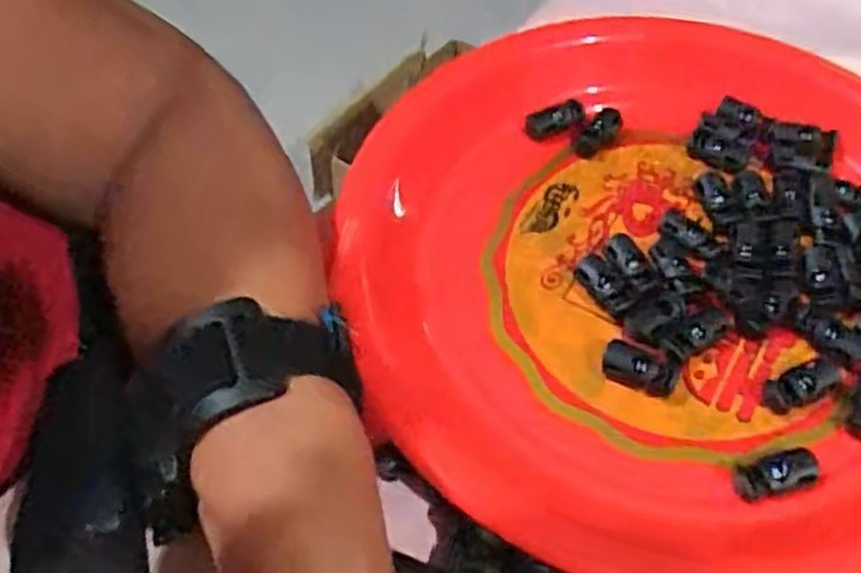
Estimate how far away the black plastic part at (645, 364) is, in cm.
28.4
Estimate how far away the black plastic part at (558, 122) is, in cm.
35.5
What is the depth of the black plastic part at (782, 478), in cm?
26.2
